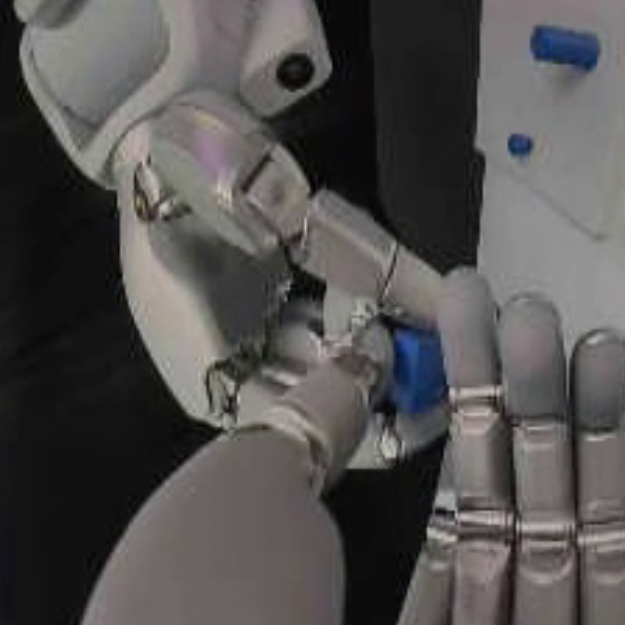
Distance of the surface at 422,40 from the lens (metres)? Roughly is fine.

approximately 0.40 m

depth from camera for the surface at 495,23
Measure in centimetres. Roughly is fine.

approximately 24 cm

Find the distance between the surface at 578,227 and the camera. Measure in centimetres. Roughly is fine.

approximately 21 cm

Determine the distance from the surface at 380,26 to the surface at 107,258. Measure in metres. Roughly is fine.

approximately 1.20 m

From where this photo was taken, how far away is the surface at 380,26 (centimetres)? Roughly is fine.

approximately 51 cm

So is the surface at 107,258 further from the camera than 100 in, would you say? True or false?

false

